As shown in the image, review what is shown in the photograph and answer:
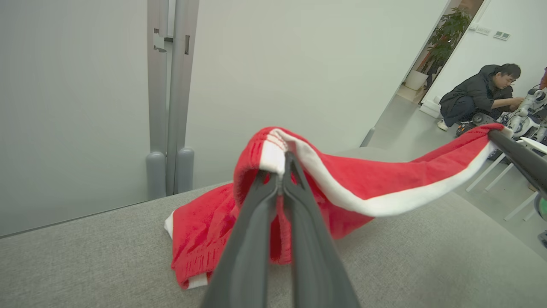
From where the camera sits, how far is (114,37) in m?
0.325

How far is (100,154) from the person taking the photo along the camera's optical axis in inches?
16.27

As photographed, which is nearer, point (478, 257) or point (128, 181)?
point (478, 257)

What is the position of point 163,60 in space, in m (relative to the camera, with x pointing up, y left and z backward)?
(0.161, 0.207, -0.386)

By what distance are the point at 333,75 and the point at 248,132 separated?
1.107ft

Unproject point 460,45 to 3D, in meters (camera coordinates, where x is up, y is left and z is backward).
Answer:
(1.559, -2.895, -3.131)

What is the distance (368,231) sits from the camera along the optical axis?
280 millimetres

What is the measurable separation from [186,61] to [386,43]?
696 mm

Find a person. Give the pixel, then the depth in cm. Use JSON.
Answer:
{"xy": [478, 94], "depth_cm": 233.8}

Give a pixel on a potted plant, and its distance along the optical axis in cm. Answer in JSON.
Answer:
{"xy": [444, 34], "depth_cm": 341.3}

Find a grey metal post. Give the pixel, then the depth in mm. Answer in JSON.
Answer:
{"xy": [169, 107], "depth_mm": 444}

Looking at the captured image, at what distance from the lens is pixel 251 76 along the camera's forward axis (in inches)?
20.16

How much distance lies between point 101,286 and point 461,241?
0.470 metres

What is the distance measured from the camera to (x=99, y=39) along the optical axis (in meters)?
0.314

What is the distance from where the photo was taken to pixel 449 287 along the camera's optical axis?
24.0cm

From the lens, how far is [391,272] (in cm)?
23.5

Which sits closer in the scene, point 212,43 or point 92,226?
point 92,226

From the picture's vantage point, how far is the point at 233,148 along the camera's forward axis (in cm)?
61.9

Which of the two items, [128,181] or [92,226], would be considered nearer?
[92,226]

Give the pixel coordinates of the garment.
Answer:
(363, 180)

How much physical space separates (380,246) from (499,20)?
4.290 meters
